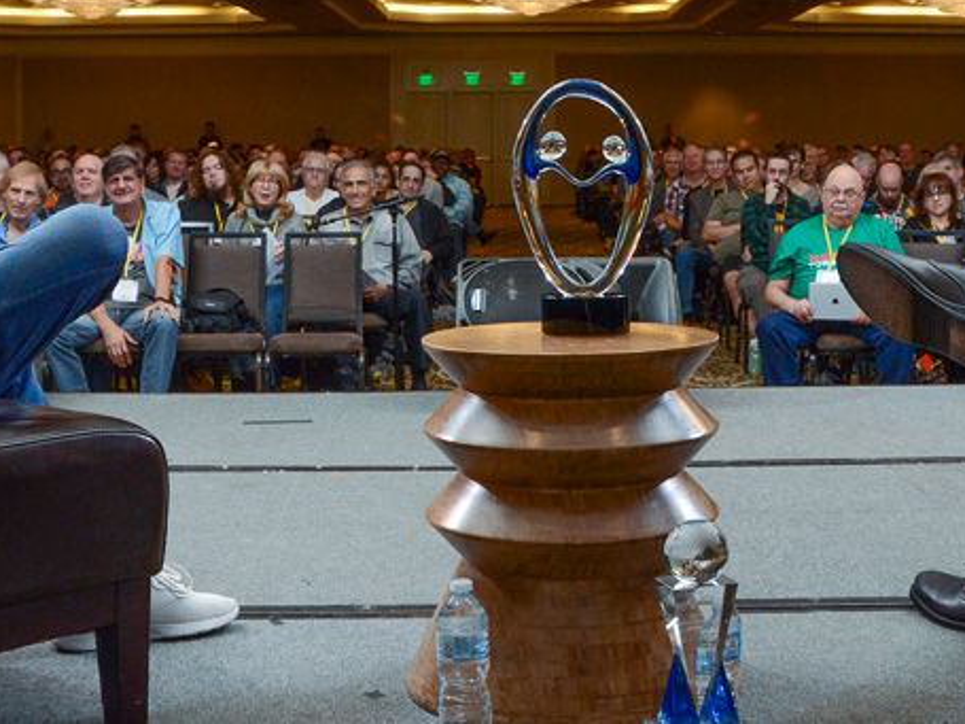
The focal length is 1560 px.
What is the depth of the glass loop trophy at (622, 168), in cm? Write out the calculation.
Edges: (583, 78), (583, 336)
True size ≈ 36.1 cm
Apparent size = 336 - 78 = 258 px
Distance from the camera = focal length × true size / apparent size = 1560 × 36.1 / 258 = 218.3 cm
